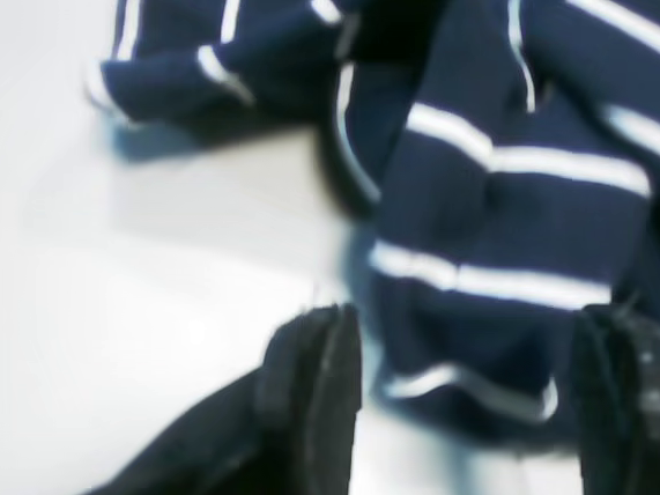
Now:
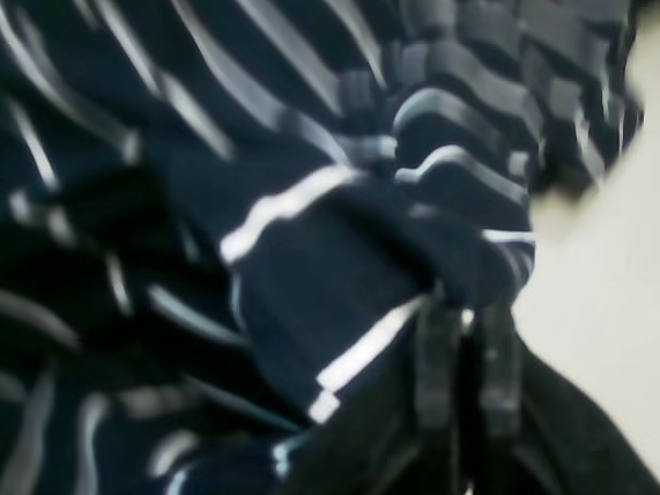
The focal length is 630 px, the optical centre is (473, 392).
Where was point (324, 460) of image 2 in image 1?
on the gripper
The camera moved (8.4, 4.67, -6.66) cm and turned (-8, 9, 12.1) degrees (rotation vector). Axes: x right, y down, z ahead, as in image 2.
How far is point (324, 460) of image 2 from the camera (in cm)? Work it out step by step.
Same point in image 1: it moves with the camera, so can't triangulate
Estimated depth ≈ 7.9 cm
